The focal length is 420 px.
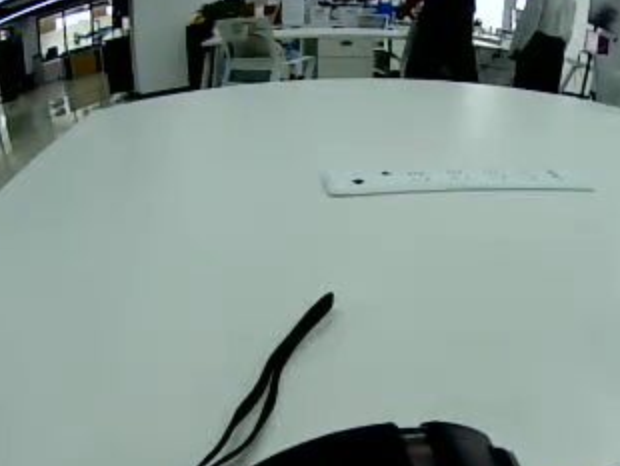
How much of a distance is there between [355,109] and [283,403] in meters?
0.556

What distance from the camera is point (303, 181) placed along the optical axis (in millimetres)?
401

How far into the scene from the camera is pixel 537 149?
0.509 m

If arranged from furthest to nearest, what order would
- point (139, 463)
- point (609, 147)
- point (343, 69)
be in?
point (343, 69), point (609, 147), point (139, 463)

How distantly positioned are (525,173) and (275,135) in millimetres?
308

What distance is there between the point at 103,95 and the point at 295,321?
18.860ft

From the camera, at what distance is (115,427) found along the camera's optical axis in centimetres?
17.4

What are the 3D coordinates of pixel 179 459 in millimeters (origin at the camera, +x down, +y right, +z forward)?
(94, -62, 159)

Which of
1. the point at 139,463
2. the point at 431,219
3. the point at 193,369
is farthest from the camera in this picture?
the point at 431,219

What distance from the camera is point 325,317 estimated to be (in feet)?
0.768

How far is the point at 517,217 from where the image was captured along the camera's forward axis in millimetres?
335

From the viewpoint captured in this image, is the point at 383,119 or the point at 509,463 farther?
the point at 383,119

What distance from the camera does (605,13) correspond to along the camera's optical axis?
3396 mm

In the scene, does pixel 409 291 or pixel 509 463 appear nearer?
pixel 509 463

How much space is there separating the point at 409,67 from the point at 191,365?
2.956m

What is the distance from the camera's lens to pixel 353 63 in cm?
296.1

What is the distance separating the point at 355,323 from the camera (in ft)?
0.751

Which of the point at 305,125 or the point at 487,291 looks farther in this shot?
the point at 305,125

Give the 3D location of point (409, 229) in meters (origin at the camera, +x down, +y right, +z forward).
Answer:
(-0.004, 0.075, 0.316)

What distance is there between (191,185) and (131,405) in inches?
10.29

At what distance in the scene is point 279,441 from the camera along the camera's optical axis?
0.166 meters

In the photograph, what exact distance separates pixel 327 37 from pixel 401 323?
3.008m

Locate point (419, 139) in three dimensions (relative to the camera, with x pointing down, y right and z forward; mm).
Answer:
(-122, 133, 516)
